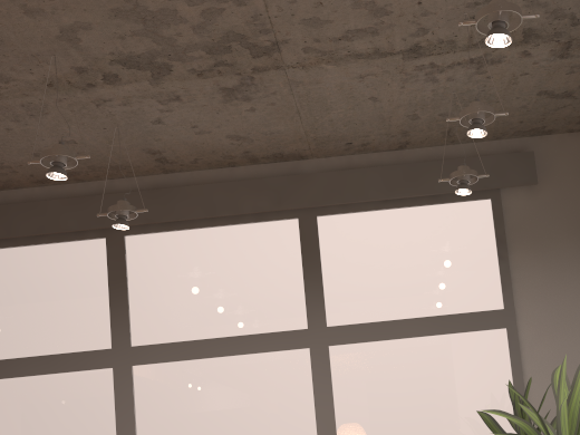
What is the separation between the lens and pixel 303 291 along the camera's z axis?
5122mm

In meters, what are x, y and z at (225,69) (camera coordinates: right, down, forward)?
(-0.25, -0.59, 4.04)

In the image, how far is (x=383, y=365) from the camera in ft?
16.4

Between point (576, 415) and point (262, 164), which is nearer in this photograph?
point (576, 415)

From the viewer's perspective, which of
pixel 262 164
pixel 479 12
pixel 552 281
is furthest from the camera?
pixel 262 164

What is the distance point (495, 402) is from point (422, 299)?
0.65 metres

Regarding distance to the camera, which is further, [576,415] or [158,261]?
[158,261]

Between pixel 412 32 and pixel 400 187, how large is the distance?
1452mm

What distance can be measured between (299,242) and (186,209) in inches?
24.3

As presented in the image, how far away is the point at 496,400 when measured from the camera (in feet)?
16.0

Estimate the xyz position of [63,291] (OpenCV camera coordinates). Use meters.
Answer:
(-1.18, 0.39, 5.27)

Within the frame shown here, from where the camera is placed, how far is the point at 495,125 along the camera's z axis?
4960 mm

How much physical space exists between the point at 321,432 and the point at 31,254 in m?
1.80

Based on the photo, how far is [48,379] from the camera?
517cm

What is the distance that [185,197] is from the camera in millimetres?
5268

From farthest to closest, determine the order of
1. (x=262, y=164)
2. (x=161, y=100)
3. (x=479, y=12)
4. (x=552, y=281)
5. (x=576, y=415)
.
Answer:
(x=262, y=164) → (x=552, y=281) → (x=161, y=100) → (x=576, y=415) → (x=479, y=12)

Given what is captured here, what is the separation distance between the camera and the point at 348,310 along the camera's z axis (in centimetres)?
507

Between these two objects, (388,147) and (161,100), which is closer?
(161,100)

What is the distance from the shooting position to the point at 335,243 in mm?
5165

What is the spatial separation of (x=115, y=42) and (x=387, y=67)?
111 cm

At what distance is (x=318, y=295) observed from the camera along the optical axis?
510 cm

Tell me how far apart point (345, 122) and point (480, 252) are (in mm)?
1012

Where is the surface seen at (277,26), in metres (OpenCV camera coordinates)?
(-0.04, -0.70, 3.68)
